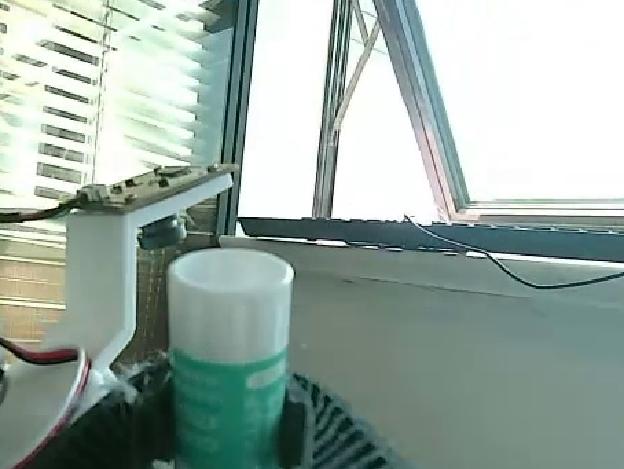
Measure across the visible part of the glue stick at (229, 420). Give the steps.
True size ≈ 1.9 cm
Endpoints: (175, 418), (279, 422)
Size in pixels = √((279 − 175)² + (422 − 418)²) = 104 px
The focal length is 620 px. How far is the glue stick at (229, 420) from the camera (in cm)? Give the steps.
Depth = focal length × true size / size in pixels = 620 × 1.9 / 104 = 11.3 cm
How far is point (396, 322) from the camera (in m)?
0.601
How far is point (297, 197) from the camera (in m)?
0.894
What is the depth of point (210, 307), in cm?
10.2
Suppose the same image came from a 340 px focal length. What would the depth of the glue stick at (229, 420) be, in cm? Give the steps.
Depth = focal length × true size / size in pixels = 340 × 1.9 / 104 = 6.2 cm
